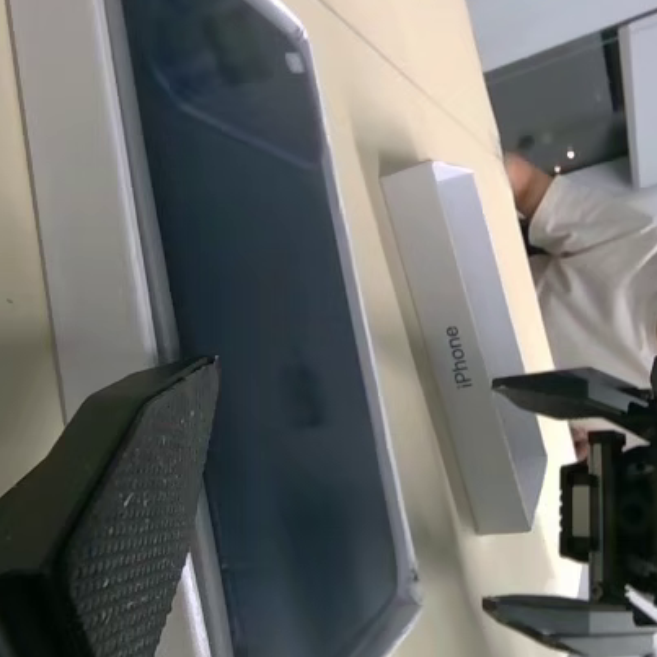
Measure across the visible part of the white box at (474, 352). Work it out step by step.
True size: about 20.0 cm
Edges: (423, 163), (522, 530)
Apparent size = sqrt((522 - 423)^2 + (530 - 163)^2) = 380 px
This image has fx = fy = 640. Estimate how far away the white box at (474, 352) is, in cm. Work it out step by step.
Depth = focal length * true size / apparent size = 640 * 20.0 / 380 = 33.7 cm
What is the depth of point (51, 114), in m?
0.114
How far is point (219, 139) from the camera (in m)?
0.139
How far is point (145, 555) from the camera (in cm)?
7.0
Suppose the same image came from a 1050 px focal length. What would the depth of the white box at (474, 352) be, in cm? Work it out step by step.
Depth = focal length * true size / apparent size = 1050 * 20.0 / 380 = 55.3 cm
